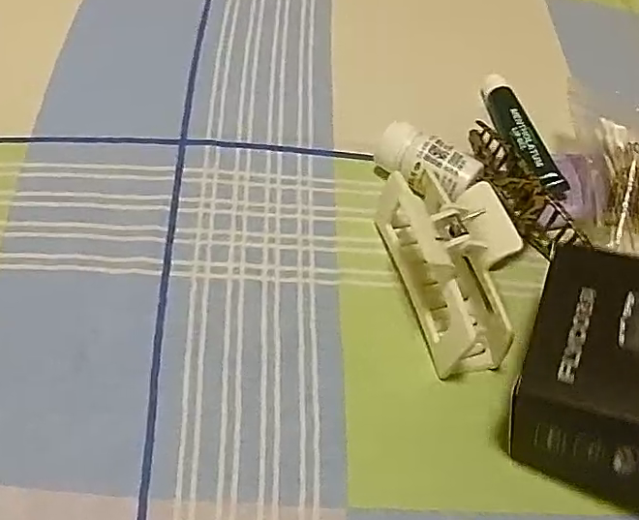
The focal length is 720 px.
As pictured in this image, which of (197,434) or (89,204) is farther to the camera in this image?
(89,204)

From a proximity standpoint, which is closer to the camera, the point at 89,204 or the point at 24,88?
the point at 89,204

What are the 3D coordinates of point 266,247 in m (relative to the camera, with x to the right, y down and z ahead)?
(-0.022, -0.005, 0.296)

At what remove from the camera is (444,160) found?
30.8 cm

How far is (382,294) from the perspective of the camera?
0.29 meters

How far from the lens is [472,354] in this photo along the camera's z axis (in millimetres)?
276

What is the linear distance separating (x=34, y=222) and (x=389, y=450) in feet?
0.57

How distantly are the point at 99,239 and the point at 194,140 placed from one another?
6.8 cm

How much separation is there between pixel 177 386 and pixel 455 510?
10.9cm

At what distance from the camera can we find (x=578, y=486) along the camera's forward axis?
0.813ft

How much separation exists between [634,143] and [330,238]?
14.8cm

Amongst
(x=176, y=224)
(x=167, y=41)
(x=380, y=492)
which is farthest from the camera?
(x=167, y=41)

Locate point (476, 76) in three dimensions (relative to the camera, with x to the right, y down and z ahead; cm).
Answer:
(8.7, -10.0, 37.9)

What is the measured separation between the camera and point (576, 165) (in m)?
0.34

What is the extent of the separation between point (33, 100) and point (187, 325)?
151 mm

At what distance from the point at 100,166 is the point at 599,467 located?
0.787 feet

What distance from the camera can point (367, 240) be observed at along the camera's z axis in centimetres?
30.5

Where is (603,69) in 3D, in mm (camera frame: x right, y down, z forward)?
(173, -117, 403)

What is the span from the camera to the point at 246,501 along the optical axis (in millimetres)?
232

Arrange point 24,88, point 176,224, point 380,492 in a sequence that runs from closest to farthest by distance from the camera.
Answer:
point 380,492 < point 176,224 < point 24,88

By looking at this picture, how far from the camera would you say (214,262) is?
0.946ft

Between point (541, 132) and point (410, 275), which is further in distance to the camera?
point (541, 132)

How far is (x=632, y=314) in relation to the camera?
0.24 meters
